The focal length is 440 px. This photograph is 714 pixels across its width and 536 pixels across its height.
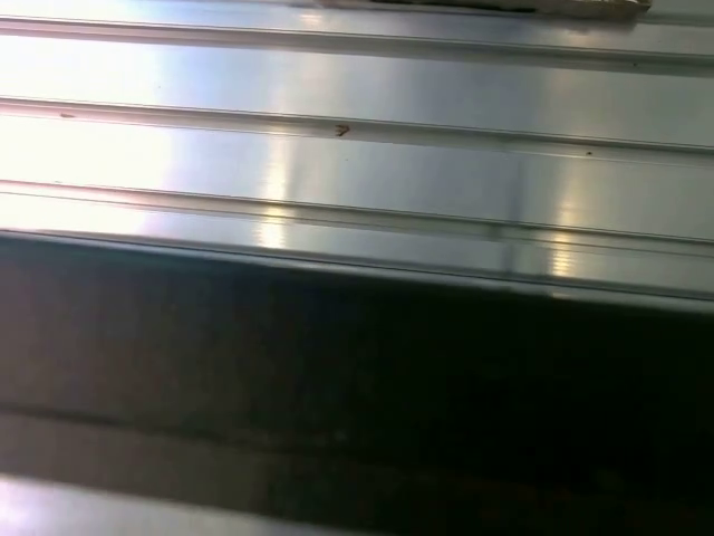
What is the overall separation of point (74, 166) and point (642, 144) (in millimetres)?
269

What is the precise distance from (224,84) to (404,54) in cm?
8.8

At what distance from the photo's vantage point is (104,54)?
0.22 meters

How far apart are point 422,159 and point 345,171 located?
0.119ft

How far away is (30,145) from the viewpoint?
8.70 inches

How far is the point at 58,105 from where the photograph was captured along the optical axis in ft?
0.73

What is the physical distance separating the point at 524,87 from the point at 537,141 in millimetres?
26

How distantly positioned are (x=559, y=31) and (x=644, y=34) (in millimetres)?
37

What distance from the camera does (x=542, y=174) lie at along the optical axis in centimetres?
20.0

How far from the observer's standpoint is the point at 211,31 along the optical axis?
21.4 centimetres

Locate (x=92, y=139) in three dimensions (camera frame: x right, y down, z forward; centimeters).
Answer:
(-13.1, -6.8, 21.8)

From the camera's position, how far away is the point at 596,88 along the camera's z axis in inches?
7.87

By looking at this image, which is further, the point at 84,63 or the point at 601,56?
the point at 84,63

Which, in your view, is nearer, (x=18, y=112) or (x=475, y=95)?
(x=475, y=95)

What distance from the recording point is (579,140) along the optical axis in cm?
19.8

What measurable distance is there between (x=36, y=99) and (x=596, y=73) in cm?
27.4

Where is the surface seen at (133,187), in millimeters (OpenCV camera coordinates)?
(-109, -43, 215)

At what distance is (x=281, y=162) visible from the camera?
0.21 metres

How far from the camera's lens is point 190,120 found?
0.22 metres

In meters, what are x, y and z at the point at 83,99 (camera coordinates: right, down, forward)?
(-0.137, -0.088, 0.219)

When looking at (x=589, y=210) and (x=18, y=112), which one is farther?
(x=18, y=112)
